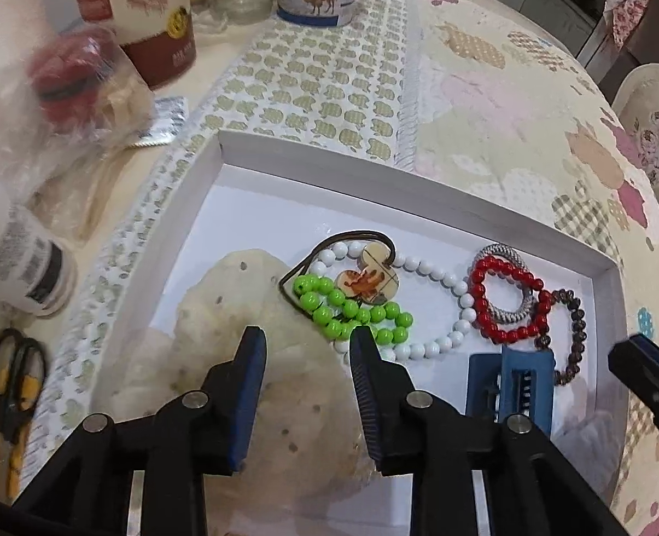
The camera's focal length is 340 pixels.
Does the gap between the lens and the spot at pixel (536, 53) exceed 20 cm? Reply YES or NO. YES.
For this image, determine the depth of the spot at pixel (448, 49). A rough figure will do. About 0.35 m.
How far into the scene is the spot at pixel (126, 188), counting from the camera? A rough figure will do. About 0.21 m.
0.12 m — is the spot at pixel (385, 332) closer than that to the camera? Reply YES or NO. NO.
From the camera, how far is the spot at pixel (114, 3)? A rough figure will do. About 0.16 m.
